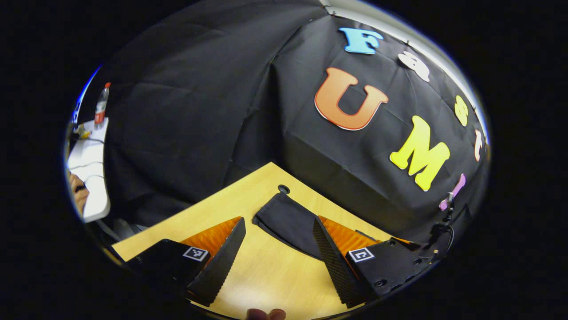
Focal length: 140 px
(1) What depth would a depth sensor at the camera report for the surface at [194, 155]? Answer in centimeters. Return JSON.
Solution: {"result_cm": 62.5}
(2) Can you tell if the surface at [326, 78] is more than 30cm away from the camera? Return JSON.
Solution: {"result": true}
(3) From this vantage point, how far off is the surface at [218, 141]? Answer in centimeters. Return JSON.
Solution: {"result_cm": 66.6}
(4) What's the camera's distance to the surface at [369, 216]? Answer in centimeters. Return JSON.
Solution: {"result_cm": 59.5}
